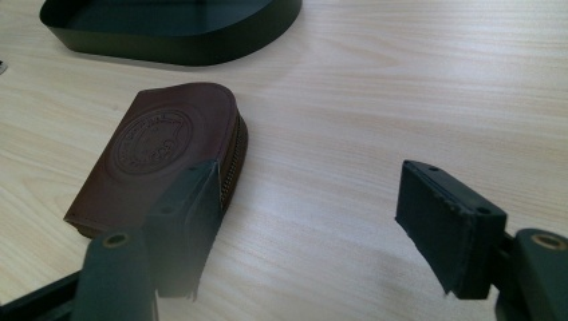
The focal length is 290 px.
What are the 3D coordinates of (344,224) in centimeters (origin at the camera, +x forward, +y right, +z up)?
(14.9, 3.1, -3.3)

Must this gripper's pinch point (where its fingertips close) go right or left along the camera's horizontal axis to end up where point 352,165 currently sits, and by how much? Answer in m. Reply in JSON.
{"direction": "right", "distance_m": 0.031}

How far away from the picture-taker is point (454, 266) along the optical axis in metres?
0.07

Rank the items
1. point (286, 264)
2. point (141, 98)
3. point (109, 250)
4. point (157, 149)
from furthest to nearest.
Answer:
point (141, 98), point (157, 149), point (286, 264), point (109, 250)

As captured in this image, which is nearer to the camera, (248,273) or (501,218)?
(501,218)

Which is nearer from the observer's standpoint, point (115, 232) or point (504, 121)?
point (115, 232)

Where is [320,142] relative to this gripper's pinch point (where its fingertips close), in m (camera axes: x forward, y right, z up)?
(0.067, 0.014, 0.017)

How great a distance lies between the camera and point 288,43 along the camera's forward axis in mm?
239

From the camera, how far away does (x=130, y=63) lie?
0.27 metres

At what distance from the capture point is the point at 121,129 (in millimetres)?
183

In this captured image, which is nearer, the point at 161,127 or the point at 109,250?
the point at 109,250

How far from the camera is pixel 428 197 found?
0.264 feet

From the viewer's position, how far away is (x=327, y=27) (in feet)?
0.79

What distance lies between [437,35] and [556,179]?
12.4cm

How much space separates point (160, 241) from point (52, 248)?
0.514ft

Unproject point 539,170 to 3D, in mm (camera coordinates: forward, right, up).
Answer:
(144, 127, -5)

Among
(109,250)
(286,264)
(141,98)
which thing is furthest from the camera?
(141,98)

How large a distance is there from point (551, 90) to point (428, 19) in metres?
0.10

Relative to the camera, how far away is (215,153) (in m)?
0.16

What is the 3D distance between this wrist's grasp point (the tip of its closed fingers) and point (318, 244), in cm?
5.0

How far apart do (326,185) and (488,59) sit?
0.14 m

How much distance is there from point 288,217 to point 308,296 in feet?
0.13

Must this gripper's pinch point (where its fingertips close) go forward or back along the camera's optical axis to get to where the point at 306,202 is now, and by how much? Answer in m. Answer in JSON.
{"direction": "forward", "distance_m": 0.047}

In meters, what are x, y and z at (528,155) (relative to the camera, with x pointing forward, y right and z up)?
(0.149, 0.127, 0.002)

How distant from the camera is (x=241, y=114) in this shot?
0.674 ft

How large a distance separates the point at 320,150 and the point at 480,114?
0.310 ft

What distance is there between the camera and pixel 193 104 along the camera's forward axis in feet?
0.59
